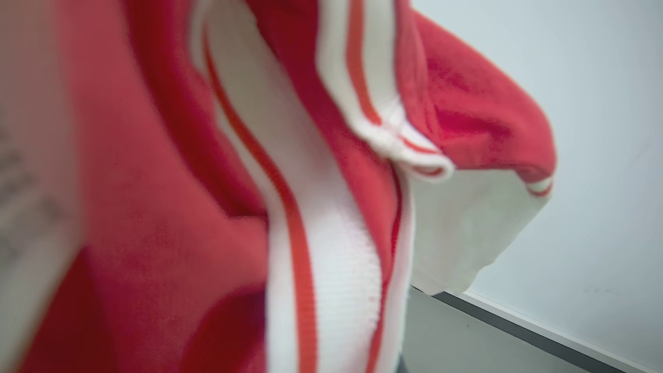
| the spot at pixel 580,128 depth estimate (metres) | 0.41 |
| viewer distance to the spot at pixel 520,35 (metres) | 0.42 |
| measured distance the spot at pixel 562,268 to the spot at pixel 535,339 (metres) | 0.21 |
